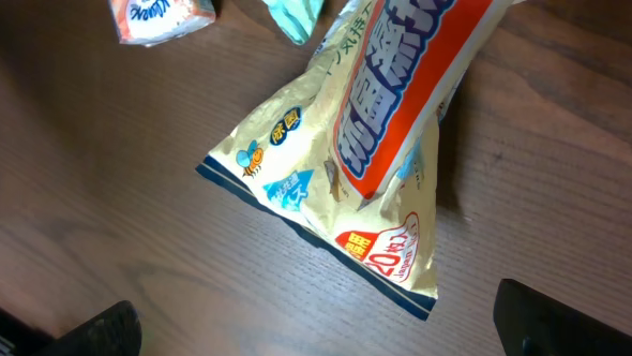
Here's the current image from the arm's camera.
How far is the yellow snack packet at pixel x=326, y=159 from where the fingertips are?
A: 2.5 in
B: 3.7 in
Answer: A
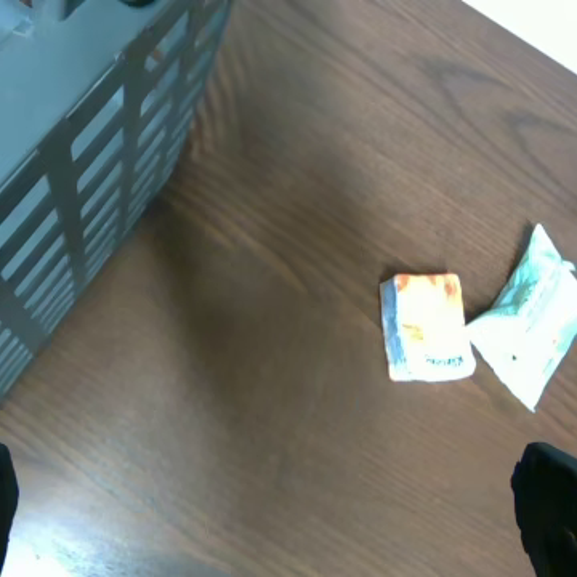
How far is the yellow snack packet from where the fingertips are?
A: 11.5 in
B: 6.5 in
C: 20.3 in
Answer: A
